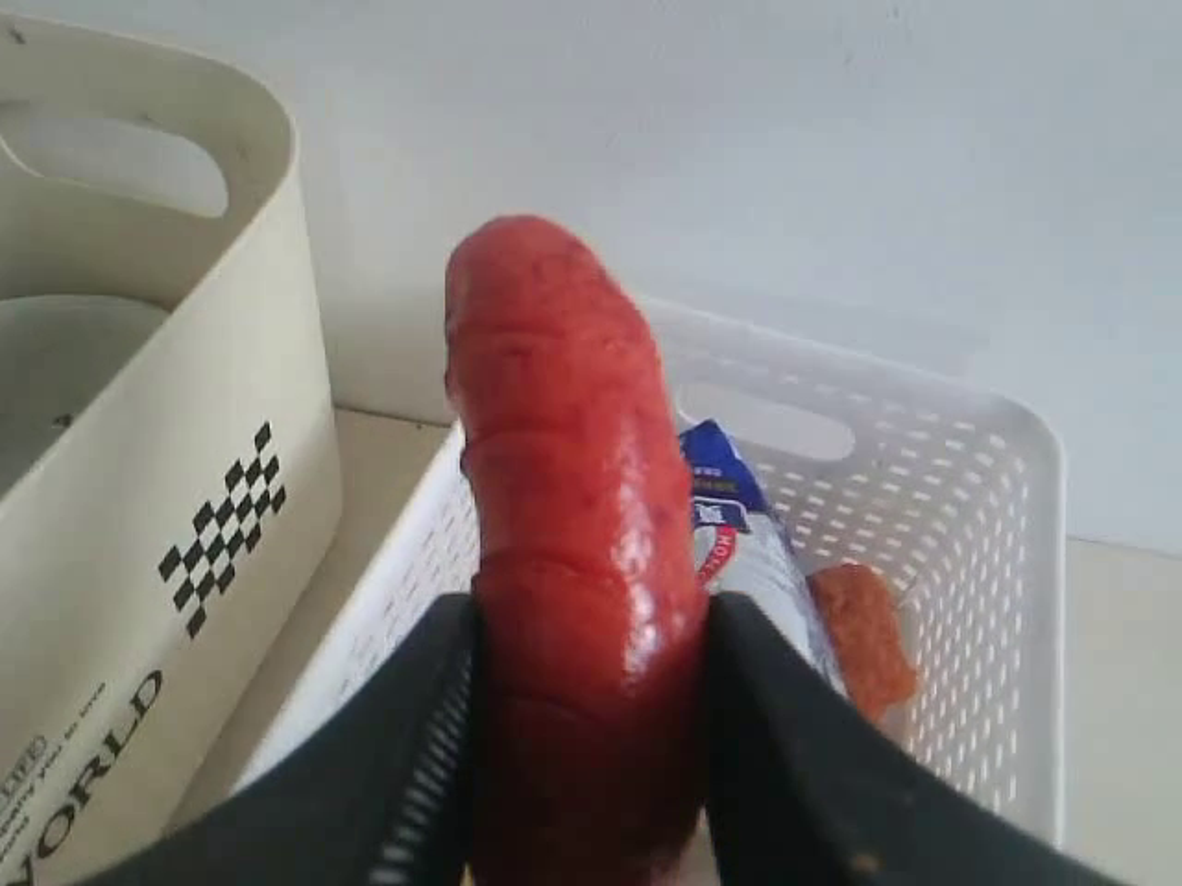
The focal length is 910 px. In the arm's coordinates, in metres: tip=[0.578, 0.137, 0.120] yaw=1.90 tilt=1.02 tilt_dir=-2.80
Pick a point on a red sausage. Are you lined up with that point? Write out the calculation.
Red sausage: pixel (556, 425)
Spot straight below the gripper: (599, 663)
Error right in the picture ≈ -0.005 m
Error up in the picture ≈ 0.012 m
Picture right, in the arm's axes = (cos(yaw), sin(yaw)) = (cos(1.90), sin(1.90)) = (-0.323, 0.946)
Picture up, in the arm's axes = (-sin(yaw), cos(yaw)) = (-0.946, -0.323)
Move = error right × picture right + error up × picture up = -0.005 × (-0.323, 0.946) + 0.012 × (-0.946, -0.323) = (-0.010, -0.009) m
New position = tip + move = (0.578, 0.137) + (-0.010, -0.009) = (0.568, 0.128) m
Distance to move = √((-0.010)² + (-0.009)²) = 0.013 m
Lined up (within 0.02 m)? 0.013 < 0.02, so yes
